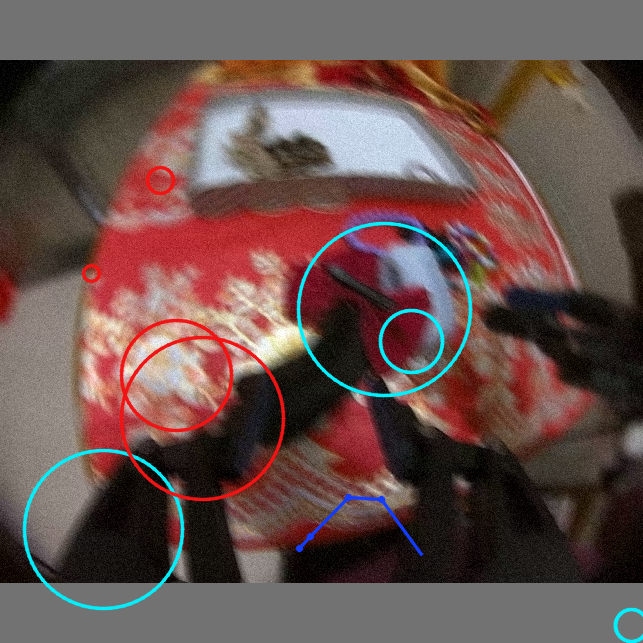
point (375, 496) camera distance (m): 0.155
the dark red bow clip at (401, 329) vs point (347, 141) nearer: dark red bow clip at (401, 329)
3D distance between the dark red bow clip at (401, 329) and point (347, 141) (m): 0.263
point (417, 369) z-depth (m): 0.190
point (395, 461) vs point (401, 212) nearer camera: point (395, 461)
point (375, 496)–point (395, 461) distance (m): 0.122
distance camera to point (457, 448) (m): 0.070
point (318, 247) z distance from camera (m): 0.206
